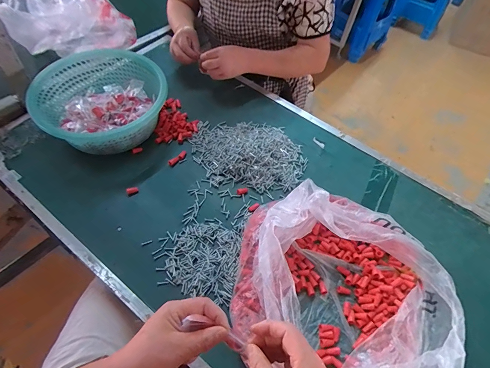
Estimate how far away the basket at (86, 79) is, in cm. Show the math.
Endpoints: (26, 96), (167, 96)
Actual size: about 32.0 cm
Size in the image = 167 - 26 = 141 px
Focal length: about 310 px
Distance from the camera = focal length * actual size / size in the image = 310 * 32.0 / 141 = 70.4 cm
